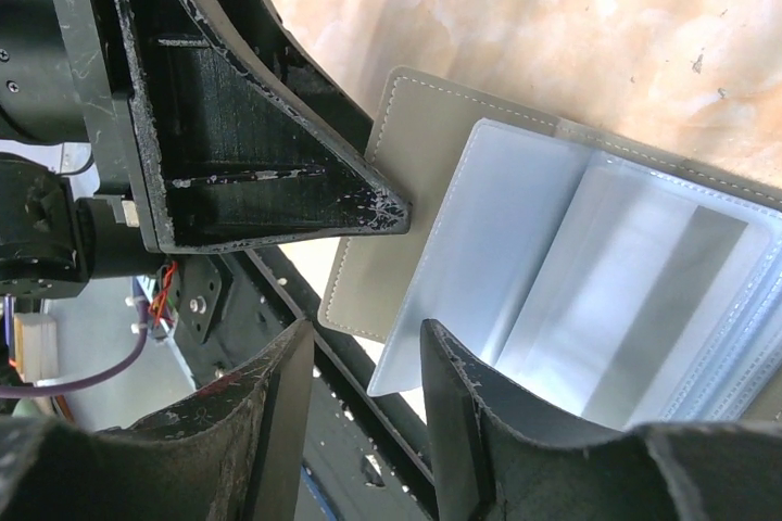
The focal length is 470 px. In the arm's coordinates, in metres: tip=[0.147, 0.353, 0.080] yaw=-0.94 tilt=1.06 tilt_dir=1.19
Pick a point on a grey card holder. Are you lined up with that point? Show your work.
Grey card holder: at (431, 113)
Spot straight below the gripper: (478, 308)
Offset right in the picture ≈ 0.009 m, ignoring height (the point only appears left of the landing spot because of the viewpoint)
Offset up in the picture ≈ 0.070 m
Picture right, in the arm's axes = (cos(yaw), sin(yaw)) = (cos(-0.94), sin(-0.94)) = (0.590, -0.808)
Picture up, in the arm's axes = (-sin(yaw), cos(yaw)) = (0.808, 0.590)
Move = offset right × picture right + offset up × picture up = 0.009 × (0.590, -0.808) + 0.070 × (0.808, 0.590) = (0.062, 0.034) m
Target = tip + move = (0.147, 0.353) + (0.062, 0.034) = (0.209, 0.387) m
Length of the move = √(0.062² + 0.034²) = 0.071 m
Lined up (within 0.02 m)? 0.071 ≥ 0.02, so no
